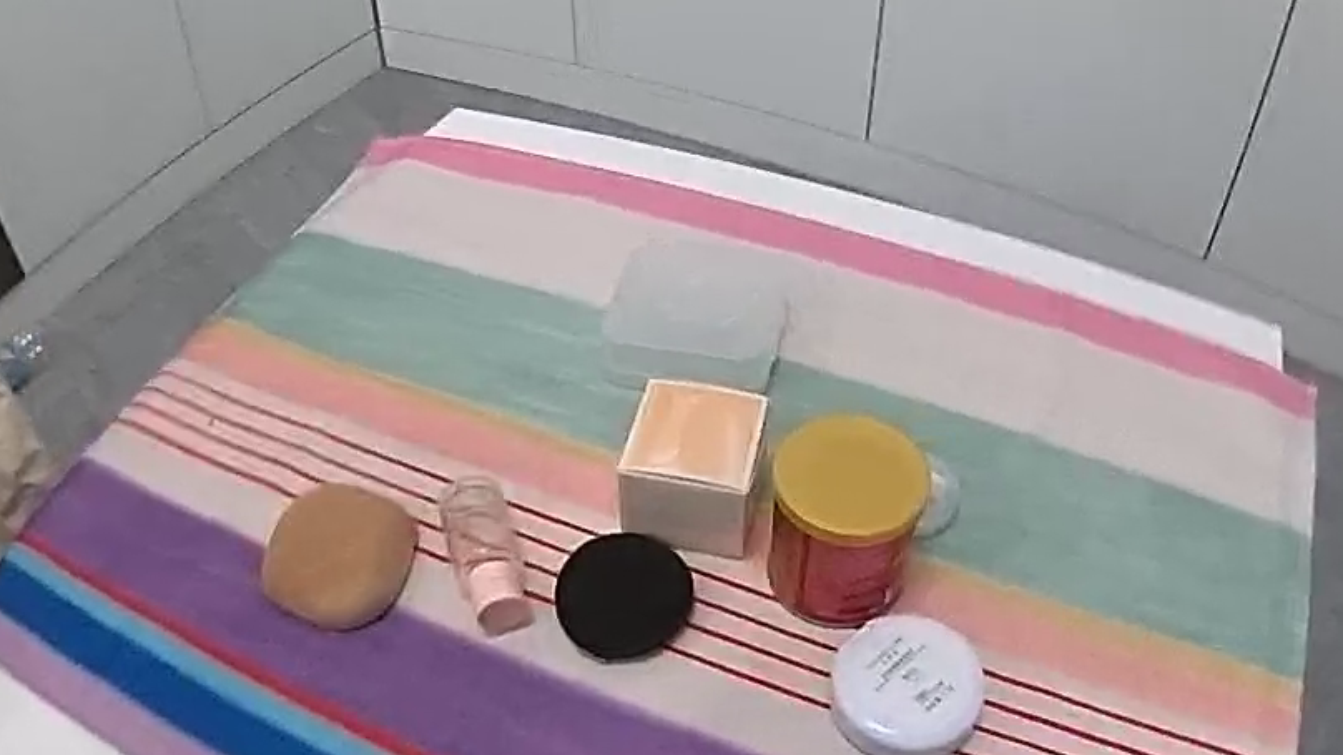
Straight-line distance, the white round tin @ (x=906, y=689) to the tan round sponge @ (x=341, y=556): 22.6 cm.
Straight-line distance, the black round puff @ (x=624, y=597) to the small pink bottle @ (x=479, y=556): 5.9 cm.
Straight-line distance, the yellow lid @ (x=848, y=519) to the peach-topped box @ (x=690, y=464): 6.9 cm.
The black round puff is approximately 5.5 cm in width.
